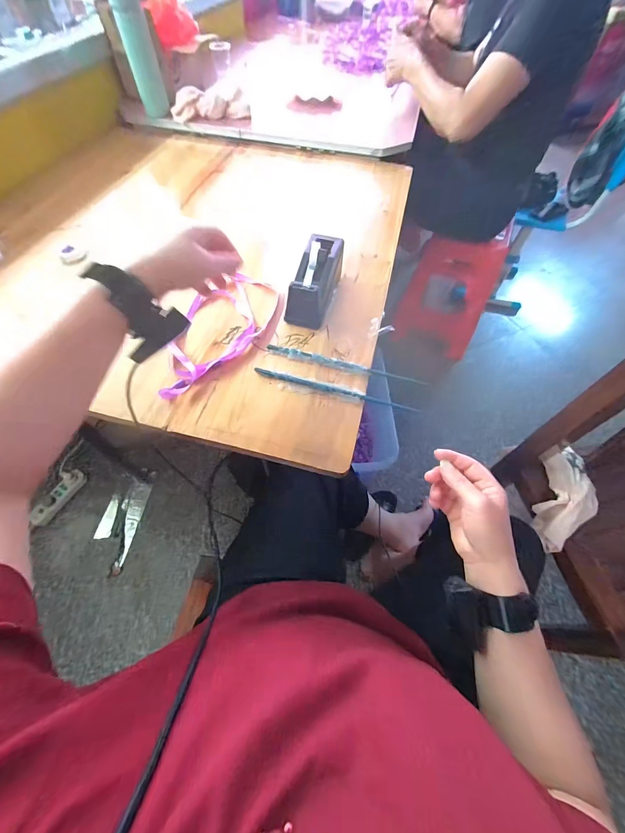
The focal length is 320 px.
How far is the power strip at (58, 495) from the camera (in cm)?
106.1
